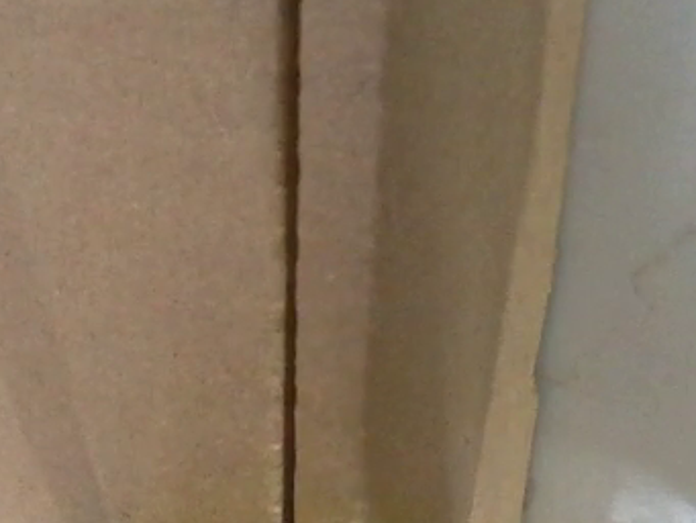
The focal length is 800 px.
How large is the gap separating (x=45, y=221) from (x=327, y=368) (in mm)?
34

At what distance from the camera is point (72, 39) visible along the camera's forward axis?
7.1 centimetres

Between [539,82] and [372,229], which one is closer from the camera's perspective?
[372,229]

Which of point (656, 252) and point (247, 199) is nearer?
point (247, 199)

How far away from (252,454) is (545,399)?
0.054 m

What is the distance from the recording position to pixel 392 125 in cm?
6.2

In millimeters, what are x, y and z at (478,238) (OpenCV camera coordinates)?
(13, -2, 83)

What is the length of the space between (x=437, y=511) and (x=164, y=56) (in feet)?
0.176

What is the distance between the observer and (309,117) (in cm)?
6.2

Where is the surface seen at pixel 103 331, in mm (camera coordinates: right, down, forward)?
(-25, 7, 79)

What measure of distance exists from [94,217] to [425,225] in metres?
0.031

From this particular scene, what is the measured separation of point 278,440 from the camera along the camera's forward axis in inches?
2.75

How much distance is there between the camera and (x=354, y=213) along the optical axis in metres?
0.063

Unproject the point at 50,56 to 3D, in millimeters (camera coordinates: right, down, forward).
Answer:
(-28, -19, 73)

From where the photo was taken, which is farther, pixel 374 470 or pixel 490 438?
pixel 490 438

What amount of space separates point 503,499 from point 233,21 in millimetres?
74

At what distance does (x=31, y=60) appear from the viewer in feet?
0.246

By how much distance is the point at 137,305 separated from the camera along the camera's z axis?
0.075m

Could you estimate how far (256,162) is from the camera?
0.210 ft

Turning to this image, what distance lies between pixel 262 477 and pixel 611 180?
58 mm

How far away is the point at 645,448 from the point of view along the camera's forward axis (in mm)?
106
